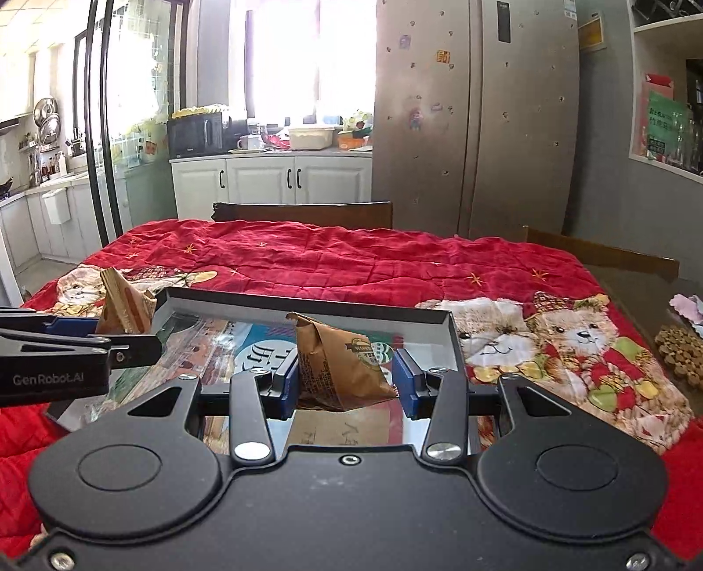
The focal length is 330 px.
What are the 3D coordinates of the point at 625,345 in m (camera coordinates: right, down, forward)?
(0.339, 0.085, 0.289)

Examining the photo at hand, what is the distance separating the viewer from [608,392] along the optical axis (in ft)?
0.779

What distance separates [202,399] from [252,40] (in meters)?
2.596

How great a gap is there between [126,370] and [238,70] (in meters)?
2.366

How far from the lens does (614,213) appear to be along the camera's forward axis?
3.077 feet

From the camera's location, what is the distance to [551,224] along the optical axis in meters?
1.292

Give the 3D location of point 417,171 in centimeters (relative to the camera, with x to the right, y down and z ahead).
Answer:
(28.8, -44.7, 132.2)

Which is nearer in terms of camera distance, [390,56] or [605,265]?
[605,265]

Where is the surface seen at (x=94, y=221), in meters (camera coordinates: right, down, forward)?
(-2.008, -0.433, 1.970)

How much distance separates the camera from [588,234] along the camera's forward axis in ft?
3.718

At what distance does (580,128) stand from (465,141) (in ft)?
1.988

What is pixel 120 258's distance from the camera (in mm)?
514

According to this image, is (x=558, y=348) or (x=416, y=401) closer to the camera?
(x=416, y=401)

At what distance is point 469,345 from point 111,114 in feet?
6.982

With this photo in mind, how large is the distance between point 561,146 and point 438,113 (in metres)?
0.576

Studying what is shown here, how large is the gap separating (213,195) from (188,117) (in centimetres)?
56.4

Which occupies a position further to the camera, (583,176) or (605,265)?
(583,176)

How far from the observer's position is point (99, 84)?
1182mm

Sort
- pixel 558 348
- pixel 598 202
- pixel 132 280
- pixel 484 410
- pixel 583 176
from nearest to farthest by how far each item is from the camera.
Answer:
pixel 484 410 < pixel 558 348 < pixel 132 280 < pixel 598 202 < pixel 583 176

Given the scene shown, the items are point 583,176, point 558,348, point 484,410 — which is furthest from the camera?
point 583,176

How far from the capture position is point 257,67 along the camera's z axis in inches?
77.17

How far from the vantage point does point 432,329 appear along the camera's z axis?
0.318 metres

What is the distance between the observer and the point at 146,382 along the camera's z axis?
252mm
